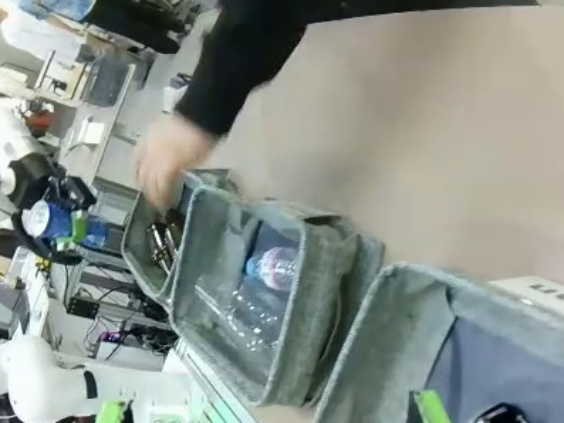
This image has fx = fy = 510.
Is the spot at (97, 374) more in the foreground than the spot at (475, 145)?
no
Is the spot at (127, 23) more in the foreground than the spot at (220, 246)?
no
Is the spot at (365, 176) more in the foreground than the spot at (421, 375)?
no
